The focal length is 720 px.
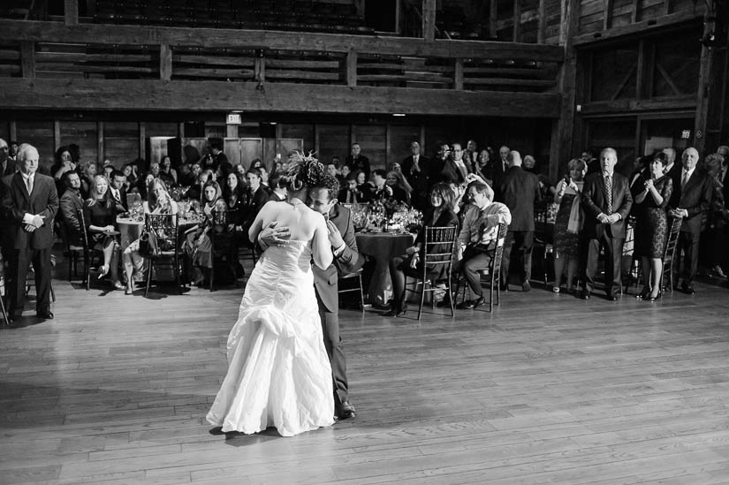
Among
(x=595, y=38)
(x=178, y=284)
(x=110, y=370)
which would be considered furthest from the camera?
(x=595, y=38)

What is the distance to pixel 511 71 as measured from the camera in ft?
43.8

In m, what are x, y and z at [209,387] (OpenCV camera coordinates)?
(-1.07, 1.00, 4.98)

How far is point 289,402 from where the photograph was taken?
161 inches

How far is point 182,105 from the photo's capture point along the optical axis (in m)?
11.7

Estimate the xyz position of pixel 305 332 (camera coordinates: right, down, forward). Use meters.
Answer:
(-0.33, 0.51, 4.05)

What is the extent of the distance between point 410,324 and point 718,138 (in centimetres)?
600

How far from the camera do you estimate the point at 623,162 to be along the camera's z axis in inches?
493

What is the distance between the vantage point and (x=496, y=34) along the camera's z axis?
16250mm

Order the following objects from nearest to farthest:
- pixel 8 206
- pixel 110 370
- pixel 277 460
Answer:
pixel 277 460 → pixel 110 370 → pixel 8 206

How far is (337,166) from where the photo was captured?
41.8 ft

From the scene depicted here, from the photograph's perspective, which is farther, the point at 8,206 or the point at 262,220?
the point at 8,206

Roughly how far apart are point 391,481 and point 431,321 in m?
3.41

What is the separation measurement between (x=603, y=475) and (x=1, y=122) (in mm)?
13509

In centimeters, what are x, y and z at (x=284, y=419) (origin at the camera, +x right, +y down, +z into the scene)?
(-45, 100, 409)

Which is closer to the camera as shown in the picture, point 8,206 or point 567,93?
point 8,206

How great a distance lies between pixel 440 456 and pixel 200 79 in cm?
1218

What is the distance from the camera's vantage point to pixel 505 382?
517 cm

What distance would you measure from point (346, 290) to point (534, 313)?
1.93 meters

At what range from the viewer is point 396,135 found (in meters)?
16.2

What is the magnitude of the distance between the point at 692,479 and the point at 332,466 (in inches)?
73.4

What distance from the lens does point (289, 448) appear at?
397cm

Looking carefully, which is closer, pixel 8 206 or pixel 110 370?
pixel 110 370
